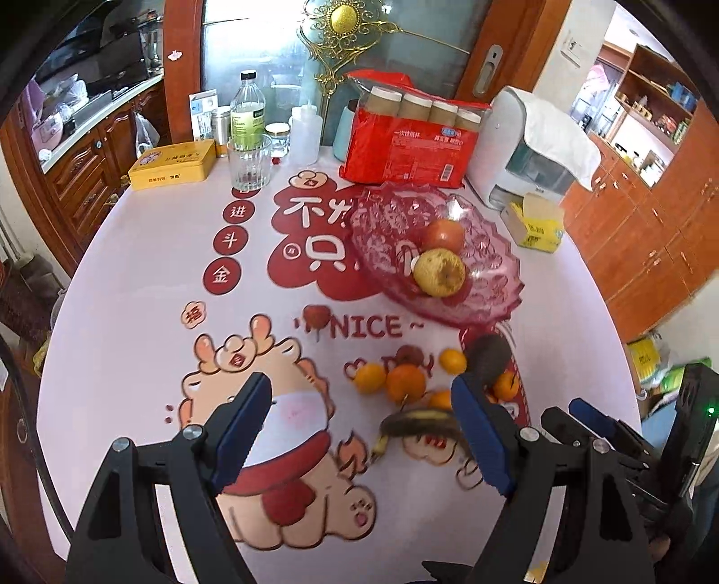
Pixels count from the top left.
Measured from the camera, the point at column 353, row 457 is 10 inches away.
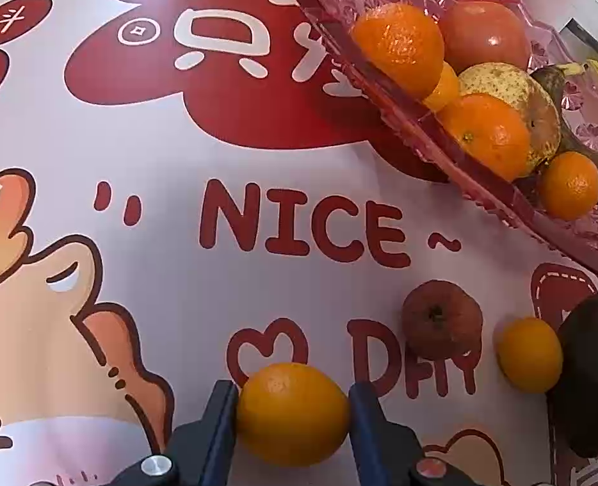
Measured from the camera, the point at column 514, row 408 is 6 inches away.
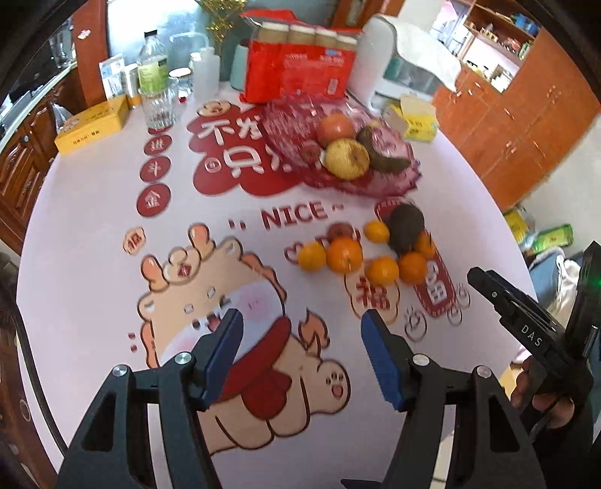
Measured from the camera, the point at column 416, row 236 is 12 inches away.
